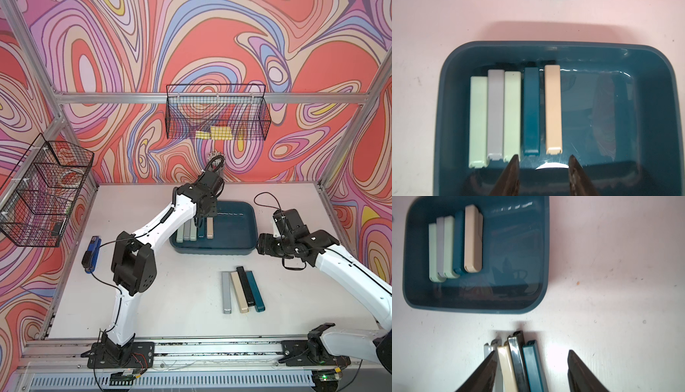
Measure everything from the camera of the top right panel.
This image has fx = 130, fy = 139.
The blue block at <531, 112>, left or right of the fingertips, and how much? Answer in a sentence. It comes to 0.7 inches to the left.
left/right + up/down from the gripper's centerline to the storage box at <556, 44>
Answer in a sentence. 0.9 inches to the right and 2.3 inches up should do it.
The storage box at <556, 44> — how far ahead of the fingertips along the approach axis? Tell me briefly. Approximately 5.5 inches.
